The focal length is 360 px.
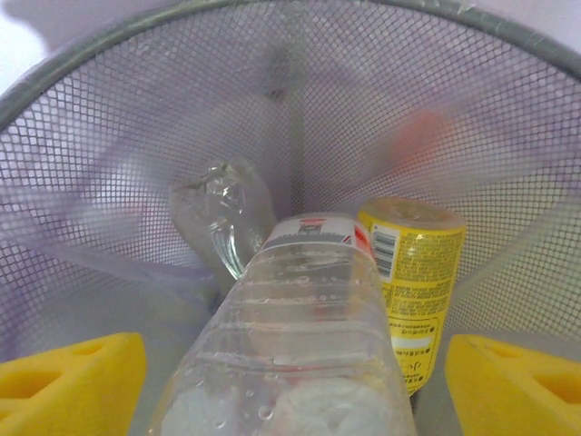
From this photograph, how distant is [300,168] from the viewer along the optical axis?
10.70 inches

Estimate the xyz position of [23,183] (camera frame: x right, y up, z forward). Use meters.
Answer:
(-0.109, 0.014, 0.144)

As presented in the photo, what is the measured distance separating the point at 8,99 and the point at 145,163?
0.243 ft

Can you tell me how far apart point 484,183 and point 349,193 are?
10.3 centimetres

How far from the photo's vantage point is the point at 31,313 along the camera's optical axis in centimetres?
14.2

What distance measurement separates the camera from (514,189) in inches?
7.12

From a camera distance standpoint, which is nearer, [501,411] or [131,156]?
[501,411]

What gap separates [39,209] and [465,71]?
0.21m

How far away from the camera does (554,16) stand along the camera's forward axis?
0.27 m

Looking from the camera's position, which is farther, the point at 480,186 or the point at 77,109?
the point at 480,186

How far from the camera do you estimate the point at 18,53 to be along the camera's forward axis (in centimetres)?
17.5

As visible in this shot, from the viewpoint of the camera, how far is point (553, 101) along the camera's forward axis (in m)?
0.15

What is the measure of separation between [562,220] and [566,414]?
0.14 metres

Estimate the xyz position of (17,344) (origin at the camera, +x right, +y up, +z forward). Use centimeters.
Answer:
(-10.2, -4.7, 13.2)

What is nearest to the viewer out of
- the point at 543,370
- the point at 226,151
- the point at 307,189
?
the point at 543,370

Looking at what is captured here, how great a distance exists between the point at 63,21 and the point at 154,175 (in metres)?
0.09

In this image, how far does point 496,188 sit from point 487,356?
0.463 ft

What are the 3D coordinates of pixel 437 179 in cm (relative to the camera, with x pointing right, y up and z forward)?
(9.2, 2.4, 22.2)

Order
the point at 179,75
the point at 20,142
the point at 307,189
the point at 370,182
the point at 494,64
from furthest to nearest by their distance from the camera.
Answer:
the point at 307,189, the point at 370,182, the point at 179,75, the point at 494,64, the point at 20,142

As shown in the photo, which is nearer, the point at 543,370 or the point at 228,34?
the point at 543,370

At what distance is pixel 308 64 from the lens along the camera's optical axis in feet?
0.69

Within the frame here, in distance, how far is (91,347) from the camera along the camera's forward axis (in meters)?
0.08

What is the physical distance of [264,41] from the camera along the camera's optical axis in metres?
0.20
